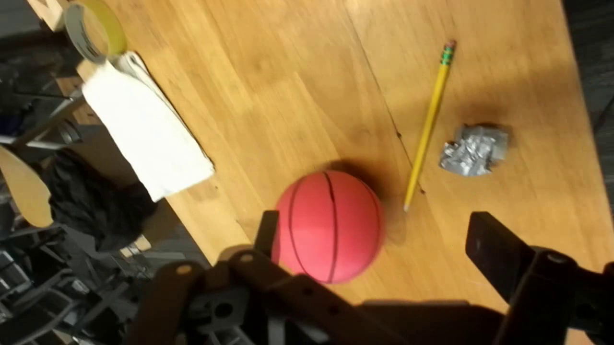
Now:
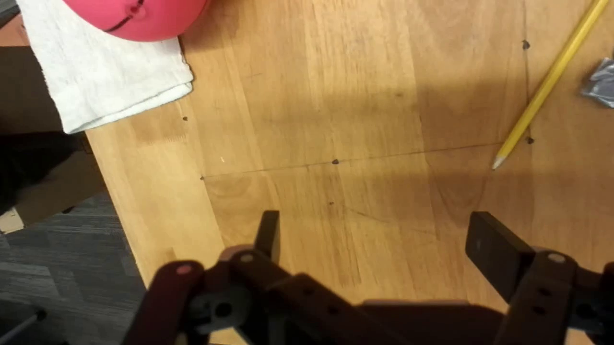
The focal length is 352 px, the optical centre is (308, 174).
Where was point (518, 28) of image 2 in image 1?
[391, 126]
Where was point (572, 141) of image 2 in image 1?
[448, 192]
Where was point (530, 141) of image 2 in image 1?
[423, 192]
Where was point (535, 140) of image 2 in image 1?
[426, 191]
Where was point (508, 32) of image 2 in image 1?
[384, 128]
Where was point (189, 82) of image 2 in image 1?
[212, 167]
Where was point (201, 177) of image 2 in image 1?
[236, 221]
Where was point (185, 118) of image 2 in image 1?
[216, 187]
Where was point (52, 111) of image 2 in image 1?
hidden
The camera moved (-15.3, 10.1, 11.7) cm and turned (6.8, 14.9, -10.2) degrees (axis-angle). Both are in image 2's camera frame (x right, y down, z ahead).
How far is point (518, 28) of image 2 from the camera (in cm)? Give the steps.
In image 1: (391, 126)
Lens distortion: small
With the camera's turn undone = (391, 126) rotated by (-6.8, -14.9, 10.2) degrees = (301, 176)
Shift in x = 301 − 518 = -217 px
Pixels from centre = 301 − 308 = -7 px
Depth = (focal length × move right − pixels from centre × move ahead) / shift = (352 × (-15.3) − (-7) × 11.7) / (-217) = (-5385.6 − (-81.9)) / (-217) = -5303.7 / (-217) = 24.4 cm
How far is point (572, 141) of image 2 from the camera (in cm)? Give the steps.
In image 1: (448, 192)
Lens distortion: small
With the camera's turn undone = (448, 192) rotated by (-6.8, -14.9, 10.2) degrees = (343, 247)
Shift in x = 343 − 572 = -229 px
Pixels from centre = 343 − 308 = 35 px
Depth = (focal length × move right − pixels from centre × move ahead) / shift = (352 × (-15.3) − 35 × 11.7) / (-229) = (-5385.6 − 409.5) / (-229) = -5795.1 / (-229) = 25.3 cm
